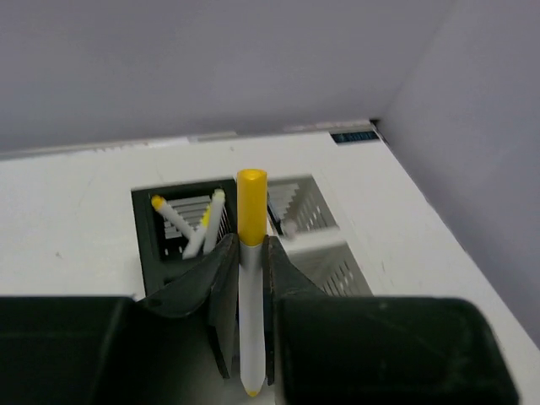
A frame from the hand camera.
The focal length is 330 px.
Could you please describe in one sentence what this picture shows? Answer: A dark gripper holds a white marker-like object with a yellow end above a white table, where a black container with similar objects sits beside light grey slotted baskets.
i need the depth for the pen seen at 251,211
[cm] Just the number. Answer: 13.9
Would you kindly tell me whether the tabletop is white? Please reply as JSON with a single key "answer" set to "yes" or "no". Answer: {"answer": "yes"}
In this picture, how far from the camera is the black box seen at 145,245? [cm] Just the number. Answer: 29.7
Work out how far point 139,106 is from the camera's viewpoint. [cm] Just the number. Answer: 51.9
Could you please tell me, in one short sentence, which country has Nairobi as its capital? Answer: Nairobi is the capital of Kenya.
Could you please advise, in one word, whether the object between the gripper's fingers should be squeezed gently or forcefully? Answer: Gently
